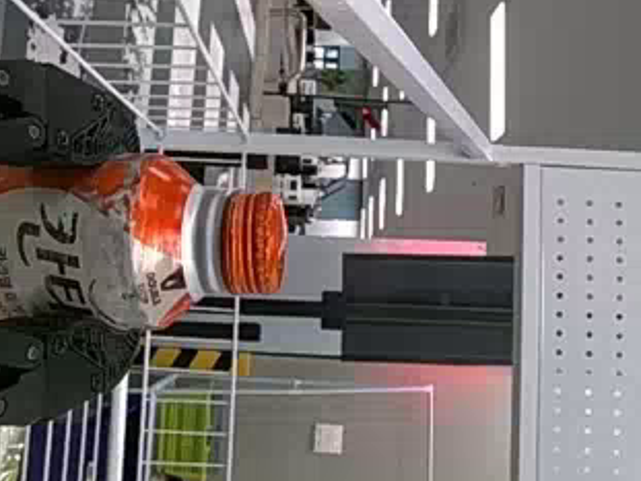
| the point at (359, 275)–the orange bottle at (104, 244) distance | 1.3 m |
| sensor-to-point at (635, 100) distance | 2.3 m |
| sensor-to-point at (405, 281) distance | 1.4 m |
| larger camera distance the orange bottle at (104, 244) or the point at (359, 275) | The point at (359, 275) |
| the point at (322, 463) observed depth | 1.9 m |
